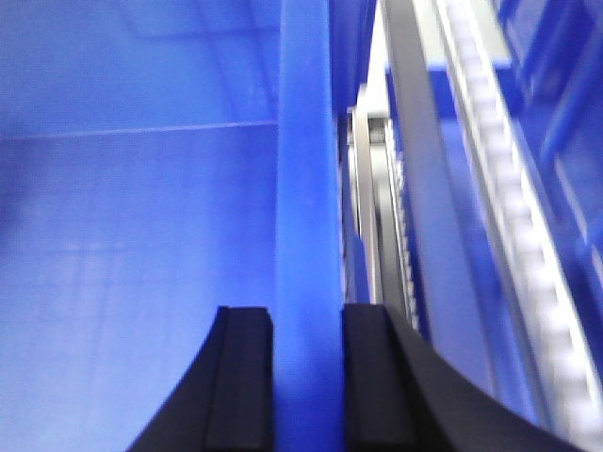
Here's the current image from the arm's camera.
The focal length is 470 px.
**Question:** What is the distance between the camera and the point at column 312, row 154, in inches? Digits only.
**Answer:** 5.4

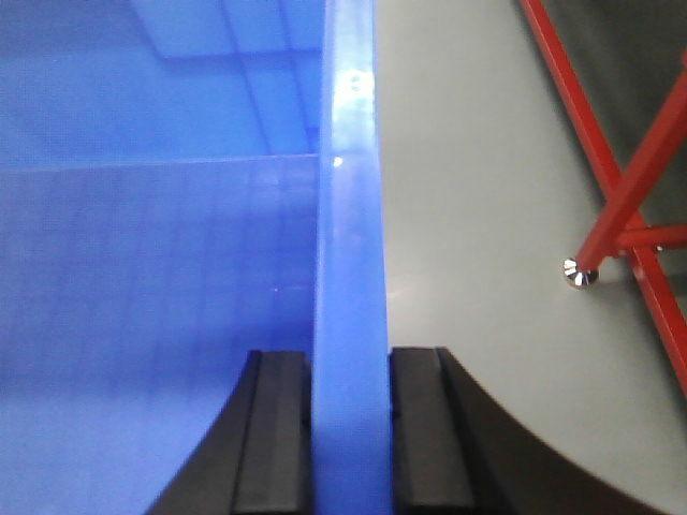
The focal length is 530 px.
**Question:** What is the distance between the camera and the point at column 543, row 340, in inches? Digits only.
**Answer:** 40.5

